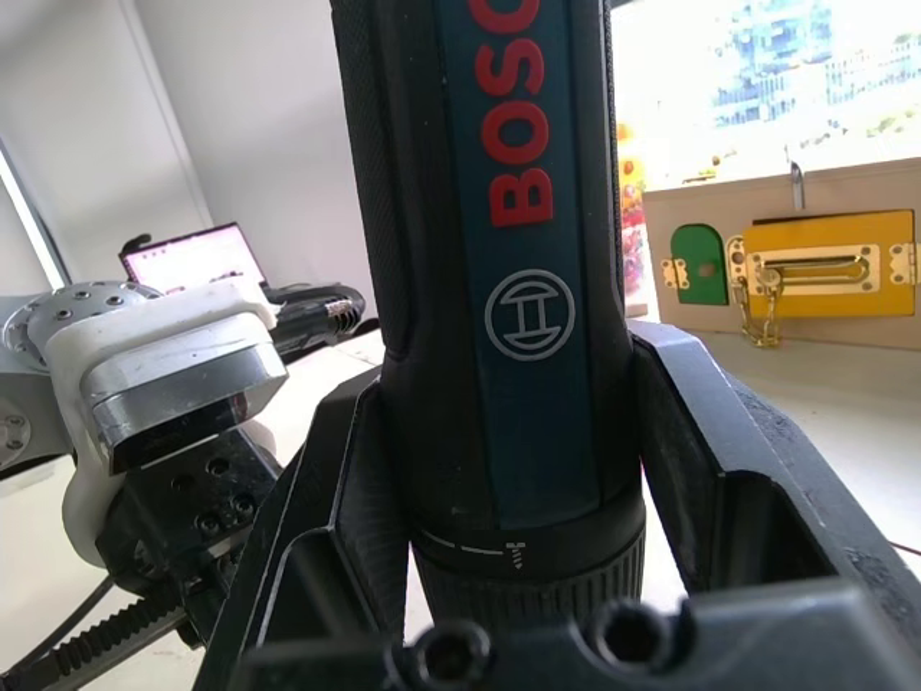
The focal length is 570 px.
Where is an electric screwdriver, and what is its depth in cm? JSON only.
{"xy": [481, 114], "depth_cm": 6.1}
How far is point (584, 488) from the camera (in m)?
0.076
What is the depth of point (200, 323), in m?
0.137
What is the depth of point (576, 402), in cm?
7.2
